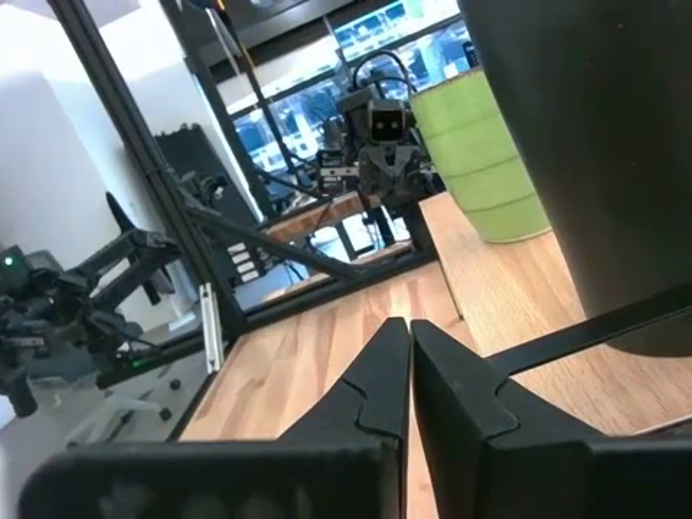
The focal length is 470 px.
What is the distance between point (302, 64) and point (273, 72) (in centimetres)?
32.7

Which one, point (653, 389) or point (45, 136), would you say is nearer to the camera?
point (653, 389)

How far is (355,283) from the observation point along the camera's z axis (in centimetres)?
80.1

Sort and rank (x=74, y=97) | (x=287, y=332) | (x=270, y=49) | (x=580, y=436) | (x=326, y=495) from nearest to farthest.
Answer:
(x=326, y=495), (x=580, y=436), (x=287, y=332), (x=74, y=97), (x=270, y=49)

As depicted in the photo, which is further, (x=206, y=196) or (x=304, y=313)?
(x=206, y=196)

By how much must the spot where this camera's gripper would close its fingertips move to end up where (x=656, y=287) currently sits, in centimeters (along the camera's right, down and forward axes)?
(8.7, -0.9, 4.2)

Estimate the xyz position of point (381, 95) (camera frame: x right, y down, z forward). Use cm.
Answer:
(4.6, -20.8, 59.3)

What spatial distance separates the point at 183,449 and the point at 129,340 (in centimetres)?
96.3

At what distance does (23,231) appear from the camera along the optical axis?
13.190 feet

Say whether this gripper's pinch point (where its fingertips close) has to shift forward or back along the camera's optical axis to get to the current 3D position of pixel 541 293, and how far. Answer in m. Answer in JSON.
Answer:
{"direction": "forward", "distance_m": 0.113}

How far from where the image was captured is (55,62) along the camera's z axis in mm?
3689

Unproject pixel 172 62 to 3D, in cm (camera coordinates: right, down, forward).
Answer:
(-157.3, -179.0, 434.6)

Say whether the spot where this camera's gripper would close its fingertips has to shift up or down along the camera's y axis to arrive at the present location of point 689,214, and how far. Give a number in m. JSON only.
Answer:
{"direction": "up", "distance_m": 0.033}

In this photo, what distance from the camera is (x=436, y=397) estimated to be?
83 mm

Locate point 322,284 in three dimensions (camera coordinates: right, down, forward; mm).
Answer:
(-41, 45, 850)

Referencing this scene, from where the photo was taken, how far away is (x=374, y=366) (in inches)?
3.08

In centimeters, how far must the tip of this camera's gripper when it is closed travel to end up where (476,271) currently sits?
17.9

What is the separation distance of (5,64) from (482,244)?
4.538 m

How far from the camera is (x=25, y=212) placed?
3.971m

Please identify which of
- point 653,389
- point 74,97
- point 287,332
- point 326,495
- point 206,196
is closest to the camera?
point 326,495

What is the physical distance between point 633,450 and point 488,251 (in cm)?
27.2

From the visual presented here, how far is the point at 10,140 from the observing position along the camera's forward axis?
12.528 feet

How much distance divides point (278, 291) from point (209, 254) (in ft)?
0.682

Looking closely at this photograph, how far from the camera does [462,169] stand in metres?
0.281

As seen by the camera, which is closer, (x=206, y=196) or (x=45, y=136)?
(x=206, y=196)

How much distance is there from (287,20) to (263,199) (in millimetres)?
3254

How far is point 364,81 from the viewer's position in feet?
2.007
